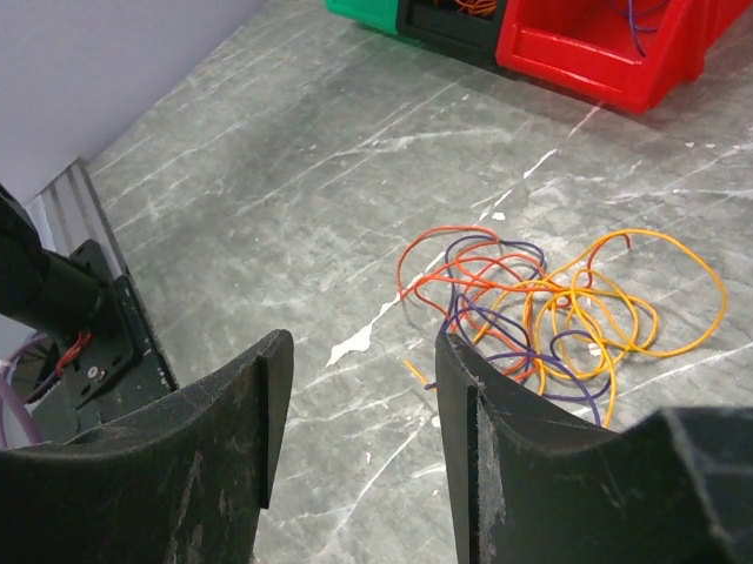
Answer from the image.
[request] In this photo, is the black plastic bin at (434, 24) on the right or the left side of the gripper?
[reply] right
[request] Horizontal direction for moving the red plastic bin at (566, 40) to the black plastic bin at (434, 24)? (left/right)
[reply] left
